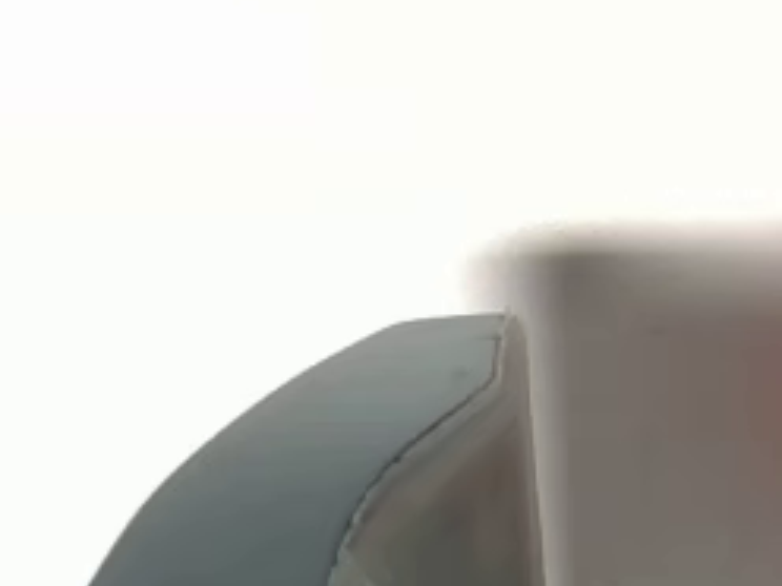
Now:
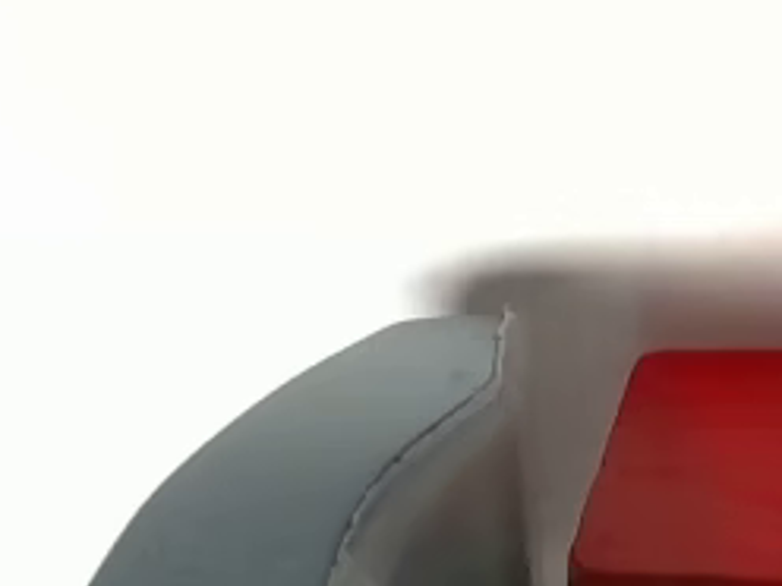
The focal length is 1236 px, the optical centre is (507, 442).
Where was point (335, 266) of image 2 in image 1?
[562, 185]
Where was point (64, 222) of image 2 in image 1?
[290, 138]
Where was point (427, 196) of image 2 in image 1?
[665, 115]
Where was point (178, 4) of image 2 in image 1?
out of view
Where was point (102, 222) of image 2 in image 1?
[329, 138]
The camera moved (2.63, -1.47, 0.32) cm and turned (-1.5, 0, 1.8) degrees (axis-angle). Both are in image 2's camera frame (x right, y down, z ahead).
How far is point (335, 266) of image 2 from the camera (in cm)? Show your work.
Same point in image 1: (562, 185)
Lens distortion: small
Without the rotation = (562, 185) rotated by (1.5, 0, -1.8) degrees = (554, 149)
Shift in x = 554 - 335 = 219 px
Pixels from centre = 554 - 507 = 47 px
Depth = (focal length * move right - pixels from centre * move ahead) / shift = (1236 * 2.63 - 47 * 0.32) / 219 = (3250.68 - 15.04) / 219 = 3235.64 / 219 = 14.8 cm
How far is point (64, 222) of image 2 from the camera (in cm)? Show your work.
Same point in image 1: (290, 138)
Lens distortion: small
Without the rotation = (290, 138) rotated by (1.5, 0, -1.8) degrees = (279, 110)
Shift in x = 279 - 64 = 215 px
Pixels from centre = 279 - 507 = -228 px
Depth = (focal length * move right - pixels from centre * move ahead) / shift = (1236 * 2.63 - (-228) * 0.32) / 215 = (3250.68 - (-72.96)) / 215 = 3323.64 / 215 = 15.5 cm
